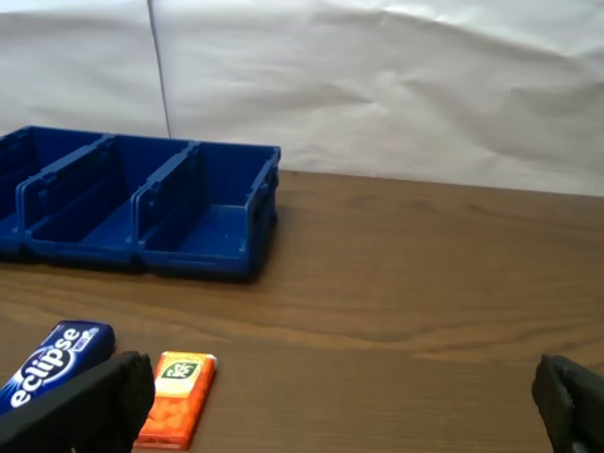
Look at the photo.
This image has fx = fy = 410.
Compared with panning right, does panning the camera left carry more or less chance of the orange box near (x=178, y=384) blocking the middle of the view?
more

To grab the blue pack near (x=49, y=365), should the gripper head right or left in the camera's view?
left

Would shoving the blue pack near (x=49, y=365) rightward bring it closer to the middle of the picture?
yes

